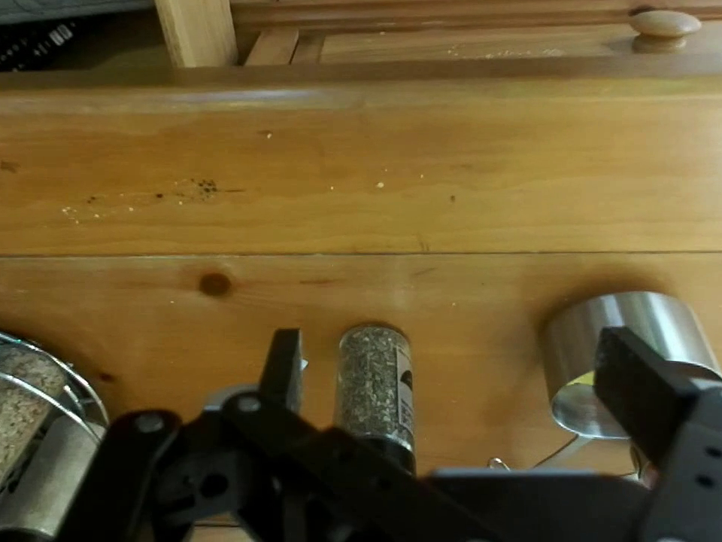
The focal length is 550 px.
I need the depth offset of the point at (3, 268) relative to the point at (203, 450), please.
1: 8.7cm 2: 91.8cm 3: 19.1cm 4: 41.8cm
3
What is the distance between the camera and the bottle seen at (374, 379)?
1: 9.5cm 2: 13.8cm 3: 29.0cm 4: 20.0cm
3
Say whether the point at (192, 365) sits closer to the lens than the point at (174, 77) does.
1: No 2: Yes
1
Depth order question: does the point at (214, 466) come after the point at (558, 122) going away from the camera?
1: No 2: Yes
1
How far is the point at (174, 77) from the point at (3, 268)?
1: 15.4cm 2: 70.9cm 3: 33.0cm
1
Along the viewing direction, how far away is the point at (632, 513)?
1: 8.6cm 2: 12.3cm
1
